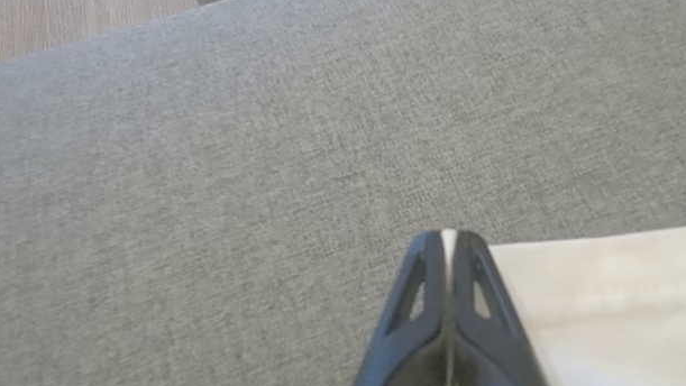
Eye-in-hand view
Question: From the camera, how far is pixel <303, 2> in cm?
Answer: 19.4 cm

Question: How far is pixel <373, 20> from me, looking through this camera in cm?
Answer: 18.1 cm

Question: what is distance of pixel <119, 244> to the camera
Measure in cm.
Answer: 15.4 cm

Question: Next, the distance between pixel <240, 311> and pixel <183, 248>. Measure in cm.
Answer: 2.4 cm

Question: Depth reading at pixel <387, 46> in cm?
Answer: 17.1 cm

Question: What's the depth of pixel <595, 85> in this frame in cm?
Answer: 14.9 cm

